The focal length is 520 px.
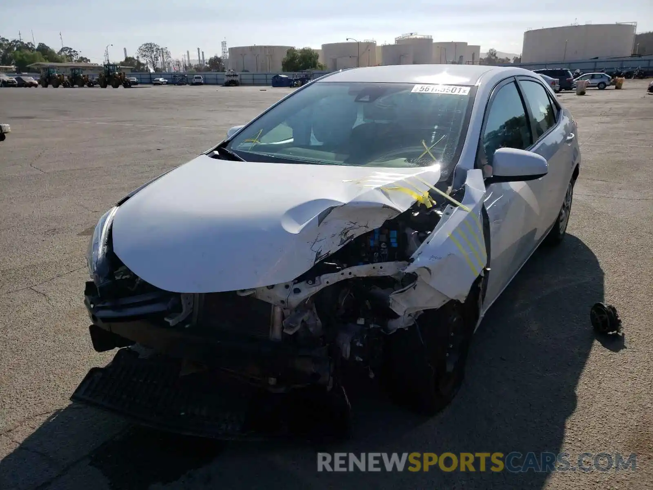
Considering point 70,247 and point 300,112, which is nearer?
point 300,112

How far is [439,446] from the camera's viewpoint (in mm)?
2643

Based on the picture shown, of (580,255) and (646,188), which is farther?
(646,188)

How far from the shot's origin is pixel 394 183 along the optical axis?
2.70m

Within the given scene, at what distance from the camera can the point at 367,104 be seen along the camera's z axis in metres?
3.71

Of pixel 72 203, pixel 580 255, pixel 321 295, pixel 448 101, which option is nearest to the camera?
pixel 321 295

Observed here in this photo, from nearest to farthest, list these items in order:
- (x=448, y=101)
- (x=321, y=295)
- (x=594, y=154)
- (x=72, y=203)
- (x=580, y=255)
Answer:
1. (x=321, y=295)
2. (x=448, y=101)
3. (x=580, y=255)
4. (x=72, y=203)
5. (x=594, y=154)

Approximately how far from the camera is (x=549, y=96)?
4.95 meters

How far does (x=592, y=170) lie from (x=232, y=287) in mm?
8829

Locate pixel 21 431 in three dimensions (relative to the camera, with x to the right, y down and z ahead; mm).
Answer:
(-1629, 997, 2762)

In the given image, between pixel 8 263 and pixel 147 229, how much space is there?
3.30m

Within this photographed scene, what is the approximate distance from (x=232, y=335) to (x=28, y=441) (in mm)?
1330

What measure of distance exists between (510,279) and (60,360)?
3152mm

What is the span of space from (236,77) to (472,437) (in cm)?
7915

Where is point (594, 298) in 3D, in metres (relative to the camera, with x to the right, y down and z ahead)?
(2.19, 0.44, 4.24)

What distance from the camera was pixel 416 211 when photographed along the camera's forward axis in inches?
103

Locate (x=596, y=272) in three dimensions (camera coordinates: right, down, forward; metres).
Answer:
(2.47, 0.25, 4.73)

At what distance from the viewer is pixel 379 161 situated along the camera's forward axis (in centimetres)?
320

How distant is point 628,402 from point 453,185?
1609 mm

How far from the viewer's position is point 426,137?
10.8 ft

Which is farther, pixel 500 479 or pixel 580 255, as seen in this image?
pixel 580 255

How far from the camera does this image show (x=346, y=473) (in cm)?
250

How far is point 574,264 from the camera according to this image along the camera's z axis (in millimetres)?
4906
